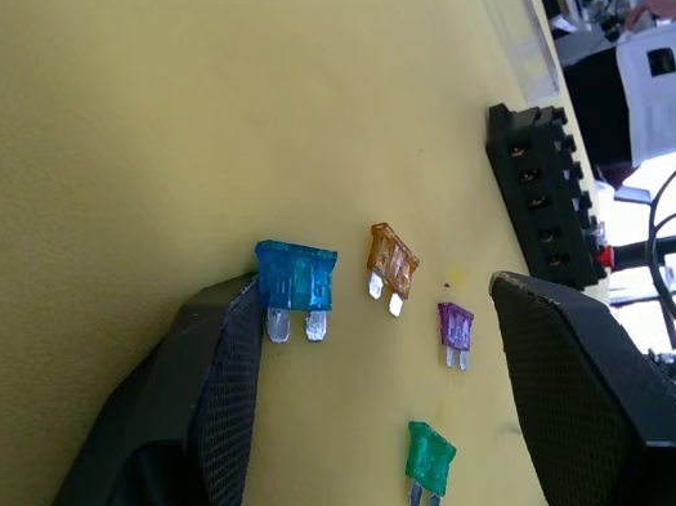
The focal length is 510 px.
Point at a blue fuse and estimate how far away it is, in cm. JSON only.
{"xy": [296, 271], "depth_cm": 9.3}
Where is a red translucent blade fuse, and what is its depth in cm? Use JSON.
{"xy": [390, 263], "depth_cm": 13.3}
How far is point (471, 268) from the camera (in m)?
0.19
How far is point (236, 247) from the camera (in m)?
0.10
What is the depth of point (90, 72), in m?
0.08
